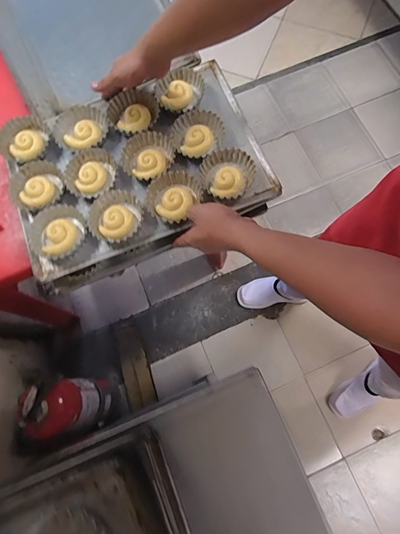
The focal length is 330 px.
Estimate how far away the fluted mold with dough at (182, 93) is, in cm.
63.4
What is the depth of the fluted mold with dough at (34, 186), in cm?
59.9
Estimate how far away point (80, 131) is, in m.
0.613
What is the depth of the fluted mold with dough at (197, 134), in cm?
60.3
